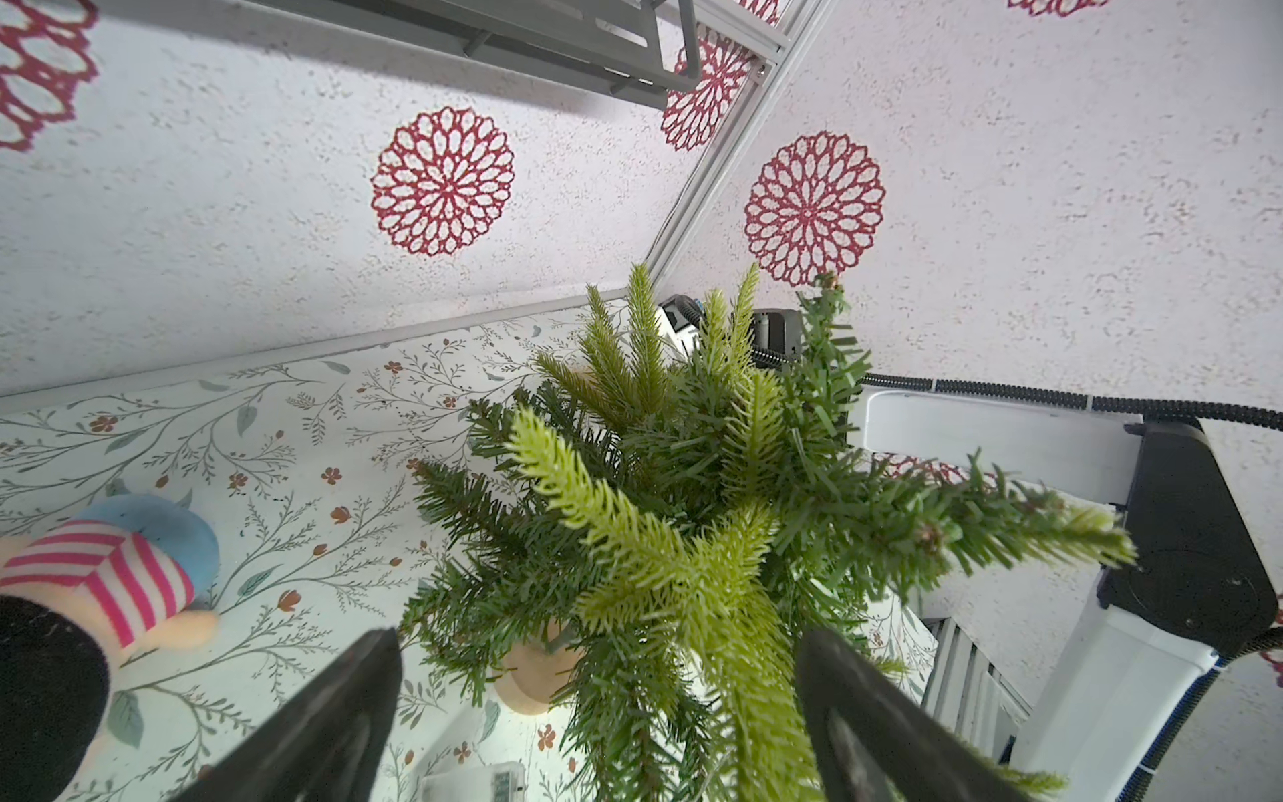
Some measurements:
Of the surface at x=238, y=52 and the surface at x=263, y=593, the surface at x=238, y=52 is higher.
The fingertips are 34 cm off the table.
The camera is 44 cm above the table.
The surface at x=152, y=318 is 3 cm above the table.
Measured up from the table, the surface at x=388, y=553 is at 0 cm.
